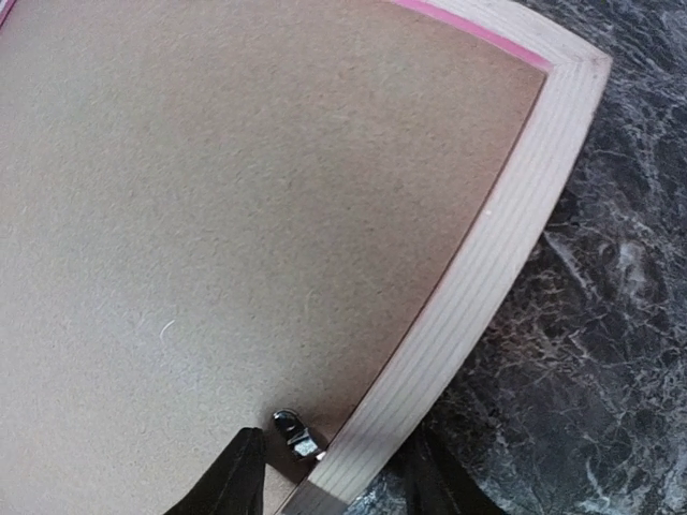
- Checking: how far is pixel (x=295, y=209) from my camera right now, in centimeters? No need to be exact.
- About 10 centimeters.
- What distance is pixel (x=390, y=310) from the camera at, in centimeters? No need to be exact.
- About 9 centimeters.
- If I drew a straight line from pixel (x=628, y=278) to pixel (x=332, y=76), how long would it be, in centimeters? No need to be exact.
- About 11 centimeters.
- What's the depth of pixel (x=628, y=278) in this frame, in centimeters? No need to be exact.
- About 9 centimeters.
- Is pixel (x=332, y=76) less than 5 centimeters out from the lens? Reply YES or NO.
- NO.
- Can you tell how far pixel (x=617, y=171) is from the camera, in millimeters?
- About 86 millimeters.
